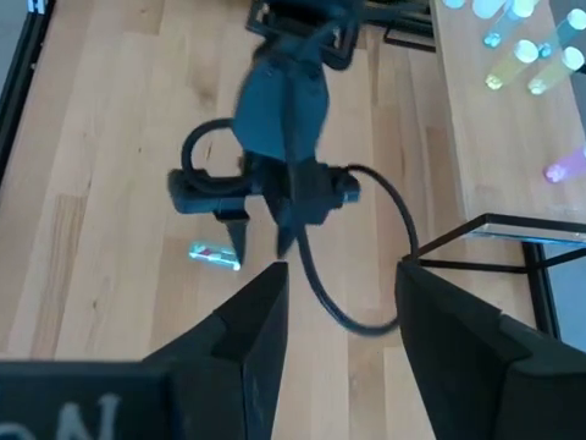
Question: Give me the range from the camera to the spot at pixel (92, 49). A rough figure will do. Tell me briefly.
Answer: The camera is 54 centimetres from the spot at pixel (92, 49).

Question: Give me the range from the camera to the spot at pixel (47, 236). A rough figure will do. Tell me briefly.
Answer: The camera is 45 centimetres from the spot at pixel (47, 236).

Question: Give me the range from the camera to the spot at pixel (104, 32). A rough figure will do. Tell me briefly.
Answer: The camera is 55 centimetres from the spot at pixel (104, 32).

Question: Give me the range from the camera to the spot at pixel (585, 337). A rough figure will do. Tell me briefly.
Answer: The camera is 158 centimetres from the spot at pixel (585, 337).

